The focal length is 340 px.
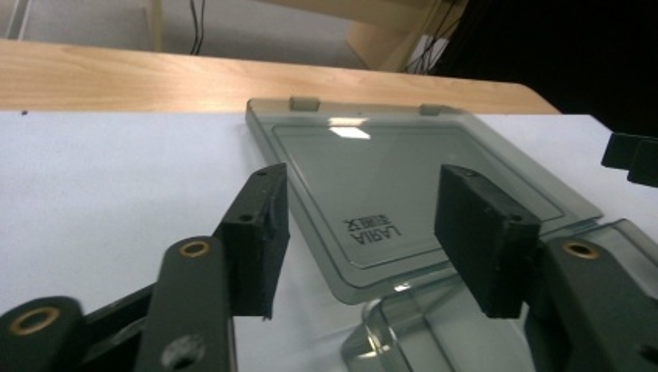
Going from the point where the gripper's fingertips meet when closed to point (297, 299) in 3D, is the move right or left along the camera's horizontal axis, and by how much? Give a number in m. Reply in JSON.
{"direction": "left", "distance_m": 0.024}

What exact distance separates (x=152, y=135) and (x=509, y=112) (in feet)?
1.348

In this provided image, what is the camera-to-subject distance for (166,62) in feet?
0.858

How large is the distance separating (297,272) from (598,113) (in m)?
1.088

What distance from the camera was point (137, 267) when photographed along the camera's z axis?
5.15 inches

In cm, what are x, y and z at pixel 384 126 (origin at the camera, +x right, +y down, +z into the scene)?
(4.3, -4.5, 25.4)

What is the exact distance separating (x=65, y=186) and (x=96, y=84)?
0.359 feet

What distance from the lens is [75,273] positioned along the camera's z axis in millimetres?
122

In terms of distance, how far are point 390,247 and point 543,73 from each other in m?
1.156

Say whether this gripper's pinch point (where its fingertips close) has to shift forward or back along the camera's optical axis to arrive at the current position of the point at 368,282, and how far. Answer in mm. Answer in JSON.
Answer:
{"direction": "forward", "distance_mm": 24}

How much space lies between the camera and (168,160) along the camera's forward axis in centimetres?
17.1

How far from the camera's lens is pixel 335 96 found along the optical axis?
313mm

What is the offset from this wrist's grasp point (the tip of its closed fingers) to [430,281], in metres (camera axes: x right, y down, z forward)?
(0.026, 0.027, 0.005)

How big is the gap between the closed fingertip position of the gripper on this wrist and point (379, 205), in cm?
7.8

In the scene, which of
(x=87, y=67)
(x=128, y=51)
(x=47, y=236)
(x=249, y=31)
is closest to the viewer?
(x=47, y=236)

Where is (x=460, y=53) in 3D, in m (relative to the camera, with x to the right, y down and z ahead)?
(0.526, -0.523, 1.326)

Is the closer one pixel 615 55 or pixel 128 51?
pixel 128 51

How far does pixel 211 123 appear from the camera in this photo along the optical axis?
0.200 metres

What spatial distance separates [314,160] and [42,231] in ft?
0.423

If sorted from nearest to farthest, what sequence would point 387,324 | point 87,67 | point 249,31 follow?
point 387,324 < point 87,67 < point 249,31

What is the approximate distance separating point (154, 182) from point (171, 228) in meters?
0.028

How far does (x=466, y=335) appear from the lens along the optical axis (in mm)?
138

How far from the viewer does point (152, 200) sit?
6.01 inches

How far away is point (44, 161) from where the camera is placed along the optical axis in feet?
0.484

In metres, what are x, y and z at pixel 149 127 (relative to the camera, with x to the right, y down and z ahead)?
(-0.096, -0.031, 0.182)

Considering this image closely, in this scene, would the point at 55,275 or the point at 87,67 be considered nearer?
the point at 55,275

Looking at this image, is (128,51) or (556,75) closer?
(128,51)
